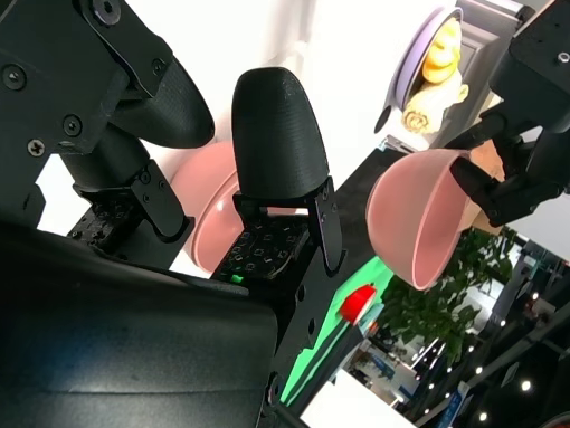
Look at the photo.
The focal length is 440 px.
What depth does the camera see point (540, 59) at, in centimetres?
approximately 22.5 centimetres
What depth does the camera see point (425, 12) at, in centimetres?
approximately 65.9 centimetres
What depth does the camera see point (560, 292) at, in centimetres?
approximately 479.0 centimetres
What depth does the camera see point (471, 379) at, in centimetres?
approximately 500.0 centimetres
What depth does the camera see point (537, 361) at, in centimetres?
approximately 478.3 centimetres
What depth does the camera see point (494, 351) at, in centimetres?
approximately 502.6 centimetres
